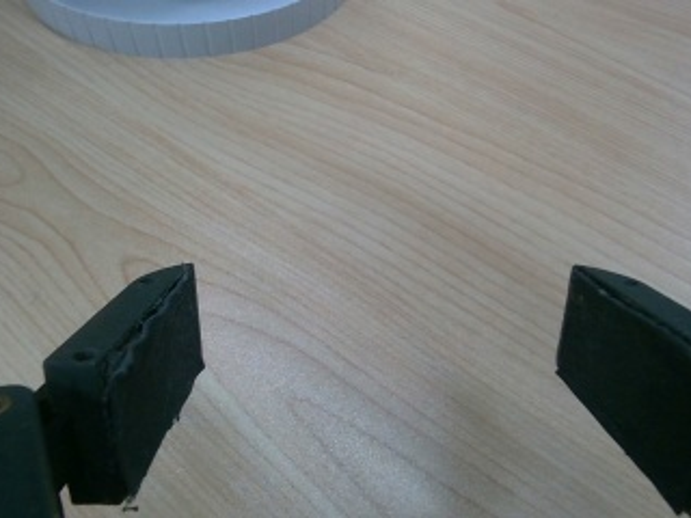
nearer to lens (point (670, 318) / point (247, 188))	point (670, 318)
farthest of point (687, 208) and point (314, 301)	point (687, 208)
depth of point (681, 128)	19.3 cm
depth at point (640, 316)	7.3 cm
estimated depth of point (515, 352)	13.2 cm
